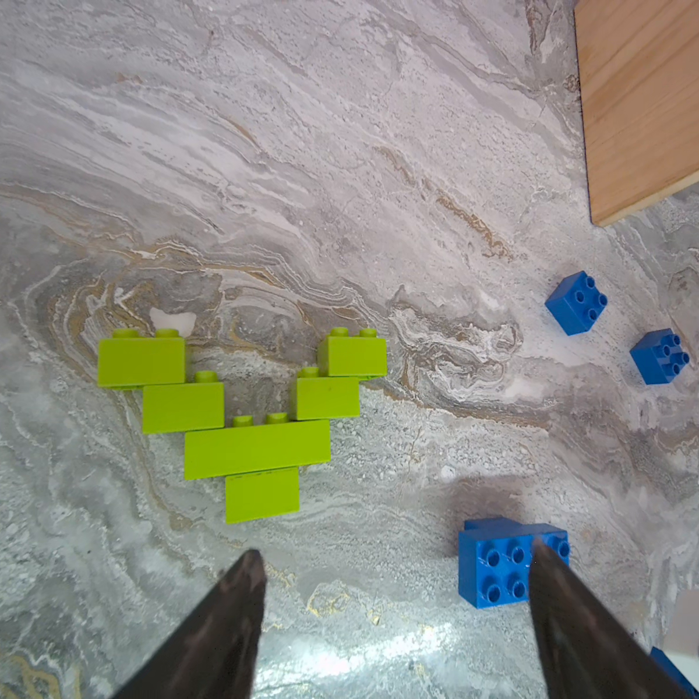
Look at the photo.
| left or right the wide blue studded brick at (495, 565) | right |
| Aim at the wide blue studded brick at (495, 565) image vertical direction | down |
| measured fingertip distance to the lime green lego bricks at (256, 448) (millimetres) | 107 |
